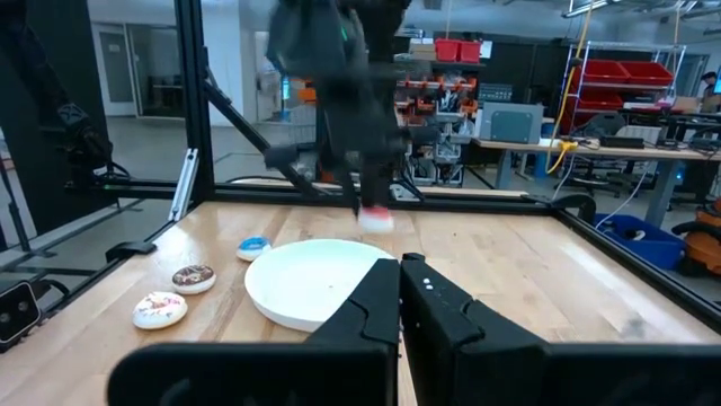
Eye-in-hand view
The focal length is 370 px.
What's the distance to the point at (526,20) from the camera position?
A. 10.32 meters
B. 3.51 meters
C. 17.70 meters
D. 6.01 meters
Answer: B
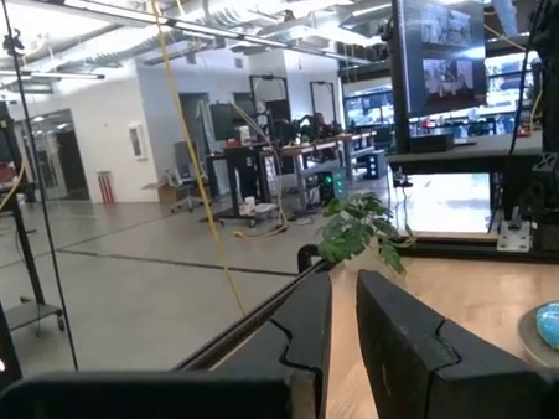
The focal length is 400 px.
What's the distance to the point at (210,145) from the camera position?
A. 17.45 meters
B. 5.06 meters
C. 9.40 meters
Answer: B
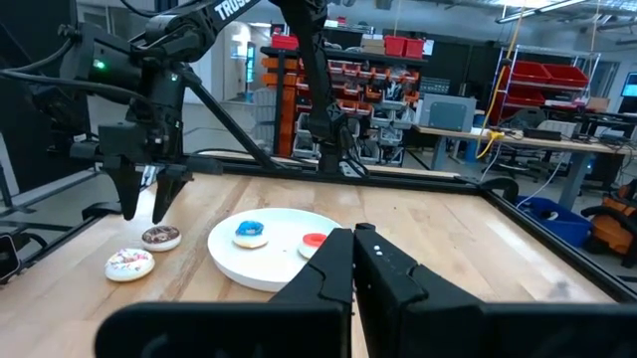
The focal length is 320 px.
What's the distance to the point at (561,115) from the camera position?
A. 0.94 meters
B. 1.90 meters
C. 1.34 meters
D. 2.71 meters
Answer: D
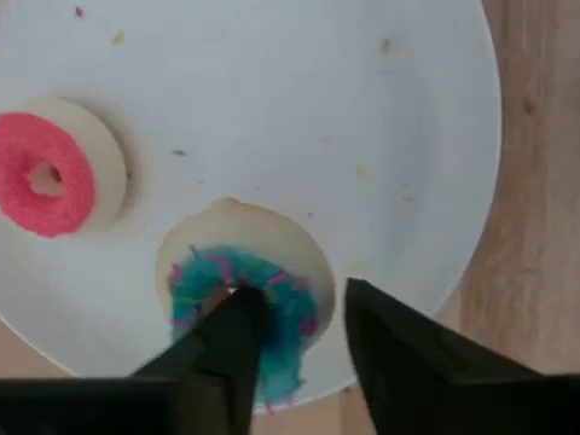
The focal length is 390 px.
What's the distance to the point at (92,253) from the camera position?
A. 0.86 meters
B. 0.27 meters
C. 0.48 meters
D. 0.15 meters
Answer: D
